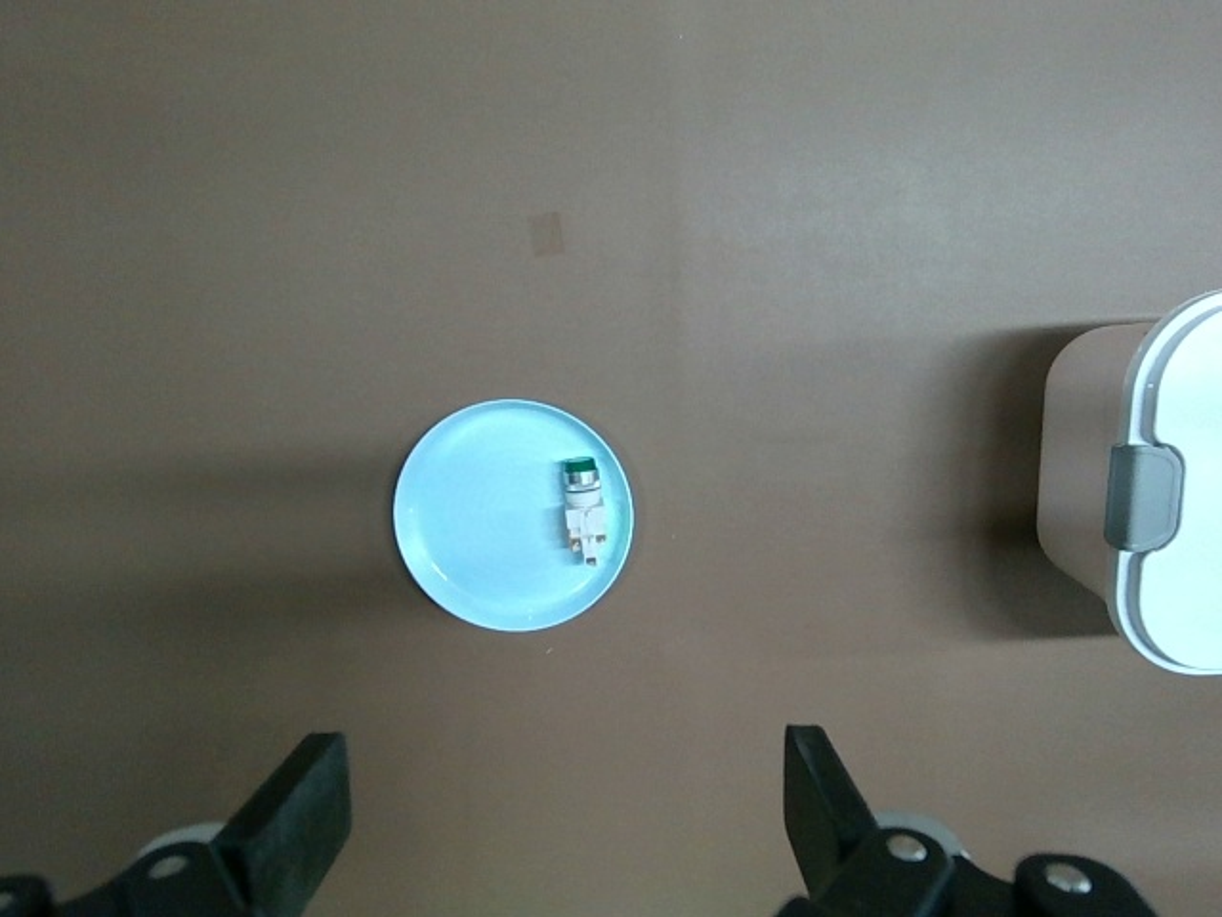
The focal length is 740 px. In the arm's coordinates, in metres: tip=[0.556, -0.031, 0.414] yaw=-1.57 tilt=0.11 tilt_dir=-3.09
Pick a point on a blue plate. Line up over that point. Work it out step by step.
Blue plate: at (482, 539)
Where the gripper would land: (600, 444)
Error right in the image ~ -0.095 m
Error up in the image ~ -0.074 m
Image right, in the arm's axes = (cos(yaw), sin(yaw)) = (cos(-1.57), sin(-1.57)) = (0.001, -1.000)
Image up, in the arm's axes = (-sin(yaw), cos(yaw)) = (1.000, 0.001)
Move = error right * image right + error up * image up = -0.095 * (0.001, -1.000) + (-0.074) * (1.000, 0.001) = (-0.074, 0.095) m
Goal = tip + move = (0.556, -0.031) + (-0.074, 0.095) = (0.482, 0.064) m
Distance to move = sqrt((-0.074)**2 + 0.095**2) = 0.120 m
Lined up to begin with (within 0.02 m)? 0.120 >= 0.02, so no
